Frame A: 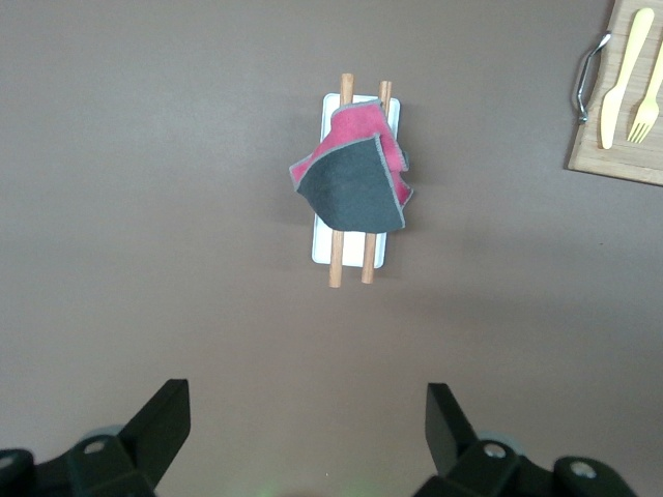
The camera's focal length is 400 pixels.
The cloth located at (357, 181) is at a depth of 0.428 m.
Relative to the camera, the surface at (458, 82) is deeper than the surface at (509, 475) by 0.454 m.
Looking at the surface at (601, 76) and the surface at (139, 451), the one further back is the surface at (601, 76).
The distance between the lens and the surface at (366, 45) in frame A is 0.545 m.
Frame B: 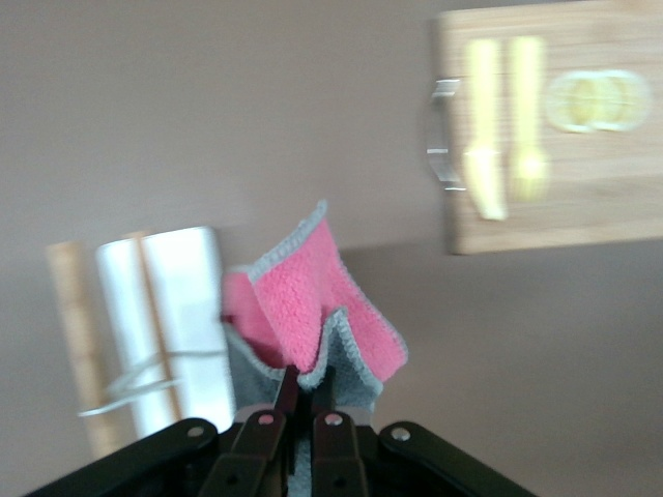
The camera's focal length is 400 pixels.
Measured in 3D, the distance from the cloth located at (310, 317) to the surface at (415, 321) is 0.284 m.
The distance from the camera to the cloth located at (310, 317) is 0.154 m.
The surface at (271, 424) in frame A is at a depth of 0.655 m.
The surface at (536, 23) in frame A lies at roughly 0.530 m from the camera.
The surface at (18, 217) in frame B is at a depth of 0.394 m.
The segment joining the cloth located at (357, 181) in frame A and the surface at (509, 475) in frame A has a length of 0.358 m.
